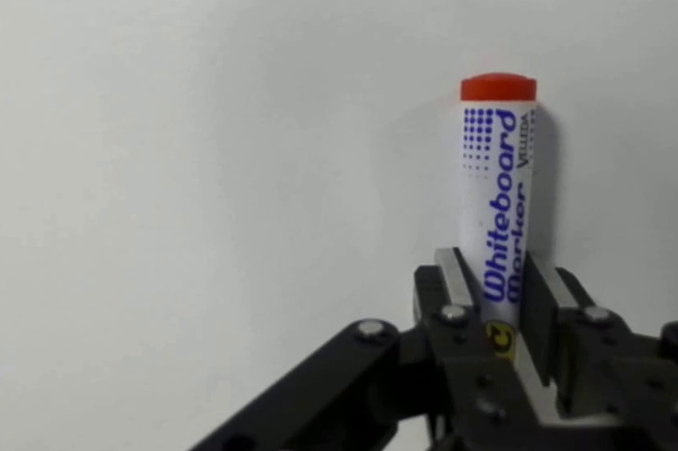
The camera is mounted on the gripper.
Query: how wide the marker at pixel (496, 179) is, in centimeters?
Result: 1.8
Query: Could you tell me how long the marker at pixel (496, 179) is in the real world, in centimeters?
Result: 6.5
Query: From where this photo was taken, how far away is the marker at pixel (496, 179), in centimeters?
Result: 15.7
